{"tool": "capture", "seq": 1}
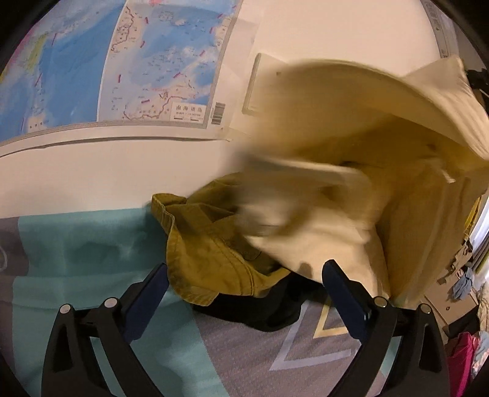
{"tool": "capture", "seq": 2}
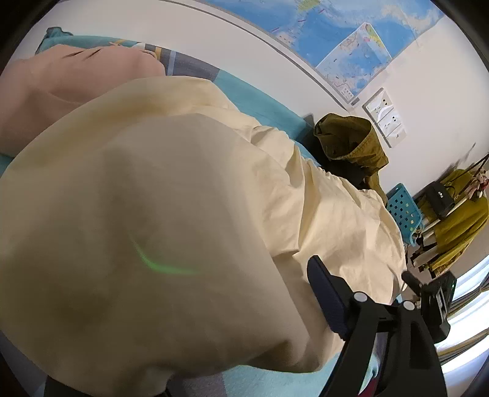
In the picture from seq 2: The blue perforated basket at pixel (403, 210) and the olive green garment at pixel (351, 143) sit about 63.9 centimeters from each other.
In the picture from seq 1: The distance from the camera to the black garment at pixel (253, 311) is 15.2 centimeters.
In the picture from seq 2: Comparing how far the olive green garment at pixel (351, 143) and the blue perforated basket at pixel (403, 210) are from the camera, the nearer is the olive green garment.
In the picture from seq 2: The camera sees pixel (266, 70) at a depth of 29.2 centimeters.
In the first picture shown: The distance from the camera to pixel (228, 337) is 16.3 centimeters.
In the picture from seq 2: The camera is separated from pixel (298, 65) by 28.3 centimeters.
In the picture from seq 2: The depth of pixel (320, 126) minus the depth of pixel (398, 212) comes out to -31.1 centimeters.
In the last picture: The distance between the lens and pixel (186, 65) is 24.6 centimeters.
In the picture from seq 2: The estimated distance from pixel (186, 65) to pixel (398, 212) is 99.4 centimeters.
